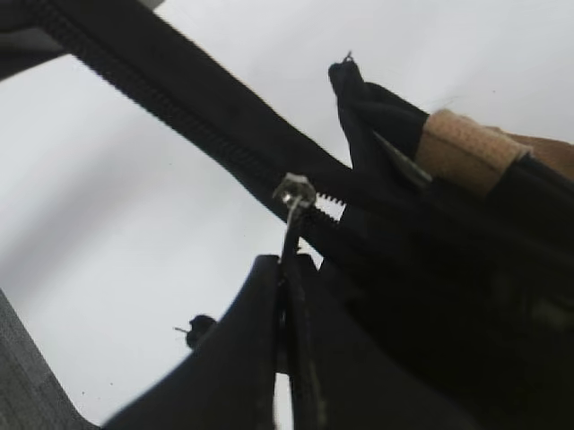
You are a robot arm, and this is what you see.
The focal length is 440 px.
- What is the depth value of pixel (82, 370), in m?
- ~0.375 meters
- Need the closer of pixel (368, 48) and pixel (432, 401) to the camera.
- pixel (432, 401)
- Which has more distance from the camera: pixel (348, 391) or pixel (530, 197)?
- pixel (530, 197)
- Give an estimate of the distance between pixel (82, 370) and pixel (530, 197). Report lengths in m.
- ~0.373 meters
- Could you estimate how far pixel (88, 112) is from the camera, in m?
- ~0.435 meters
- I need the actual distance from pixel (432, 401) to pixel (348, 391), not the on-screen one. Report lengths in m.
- ~0.011 meters
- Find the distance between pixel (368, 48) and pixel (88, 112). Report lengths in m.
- ~0.275 meters
